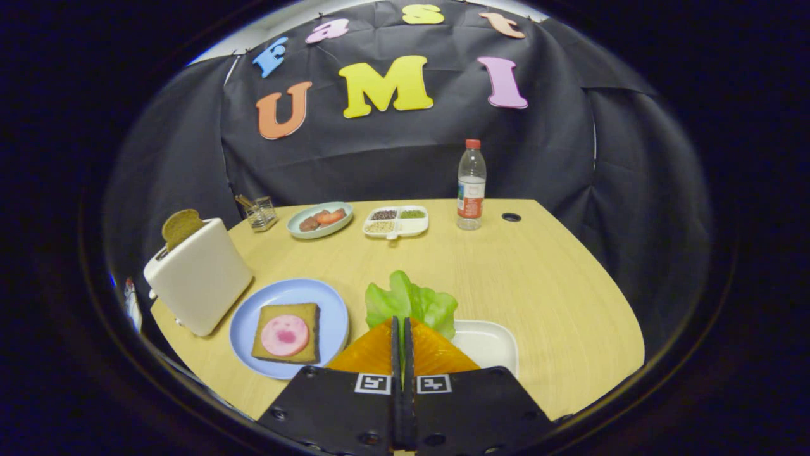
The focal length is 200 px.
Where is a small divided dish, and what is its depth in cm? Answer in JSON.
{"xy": [389, 227], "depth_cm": 50.4}
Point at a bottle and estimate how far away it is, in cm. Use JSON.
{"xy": [471, 165], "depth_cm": 40.1}
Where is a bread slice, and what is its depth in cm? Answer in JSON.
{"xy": [305, 311], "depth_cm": 24.4}
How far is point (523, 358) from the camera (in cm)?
17.4
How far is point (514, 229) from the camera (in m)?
0.46
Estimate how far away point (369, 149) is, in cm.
73.3
